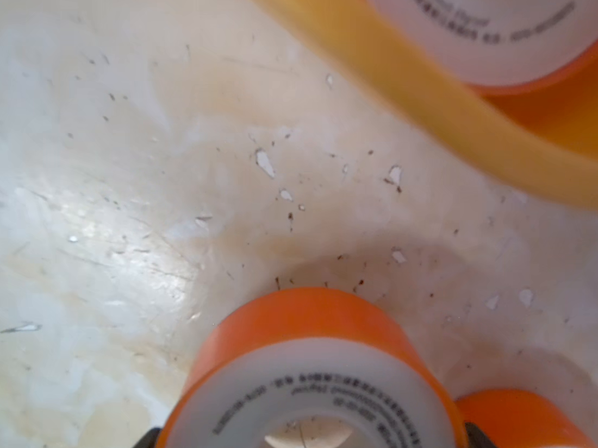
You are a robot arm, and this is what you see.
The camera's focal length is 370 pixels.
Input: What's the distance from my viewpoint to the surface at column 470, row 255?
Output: About 0.116 m
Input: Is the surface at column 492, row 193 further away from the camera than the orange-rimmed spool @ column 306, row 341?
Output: Yes
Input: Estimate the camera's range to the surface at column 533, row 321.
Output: About 0.121 m
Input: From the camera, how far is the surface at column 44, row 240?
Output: About 0.111 m
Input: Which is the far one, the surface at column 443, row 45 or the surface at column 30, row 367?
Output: The surface at column 30, row 367
